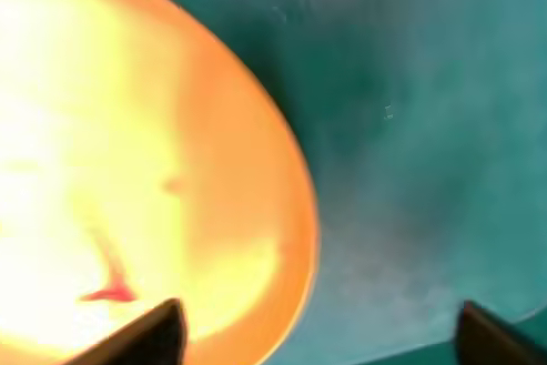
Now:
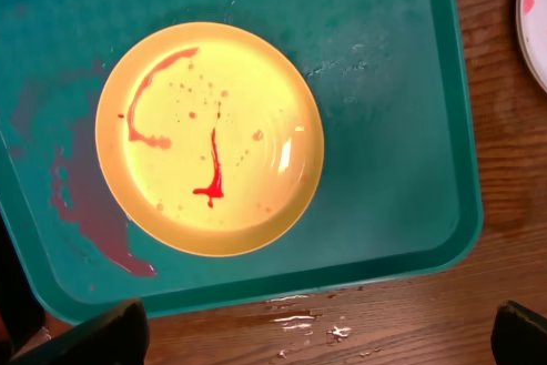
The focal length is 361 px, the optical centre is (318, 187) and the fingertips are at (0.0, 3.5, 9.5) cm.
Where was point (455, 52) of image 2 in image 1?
out of view
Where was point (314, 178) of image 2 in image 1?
[305, 246]
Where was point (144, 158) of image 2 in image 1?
out of view
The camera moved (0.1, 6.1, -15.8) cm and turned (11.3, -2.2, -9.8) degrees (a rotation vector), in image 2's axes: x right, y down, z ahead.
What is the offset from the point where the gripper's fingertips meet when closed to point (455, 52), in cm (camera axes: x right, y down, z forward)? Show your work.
Same point in image 1: out of view, so can't triangulate
Estimated depth ≈ 26.7 cm
Right of the camera = (x - centre x) × depth / focal length = (455 - 318) × 26.7 / 361 = 10.1 cm
Down from the camera = (y - centre y) × depth / focal length = (52 - 187) × 26.7 / 361 = -10.0 cm
Offset = (right, down, depth) - fingertips = (10.1, -10.0, 26.7) - (0.0, 3.5, 9.5) = (10.1, -13.5, 17.2) cm
Would closing now pinch that exact spot? no
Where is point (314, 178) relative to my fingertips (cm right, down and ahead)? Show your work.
Same point in image 1: (305, 246)
Lens distortion: small
Corrected for the turn = (305, 246) rotated by (-11.3, 2.2, 9.8) degrees = (302, 320)
Disparity in y = 320 - 178 = 142 px
Pixels from centre = 320 - 187 = 133 px
Depth = (focal length × move down - pixels from centre × move ahead) / disparity = (361 × 6.1 - 133 × (-15.8)) / 142 = (2202.1 - (-2101.4)) / 142 = 4303.5 / 142 = 30.3 cm
Right of the camera = (x - centre x) × depth / focal length = (314 - 318) × 30.3 / 361 = -0.3 cm
Down from the camera = (y - centre y) × depth / focal length = (178 - 187) × 30.3 / 361 = -0.8 cm
Offset = (right, down, depth) - fingertips = (-0.3, -0.8, 30.3) - (0.0, 3.5, 9.5) = (-0.3, -4.3, 20.8) cm
Would closing now pinch that exact spot? no
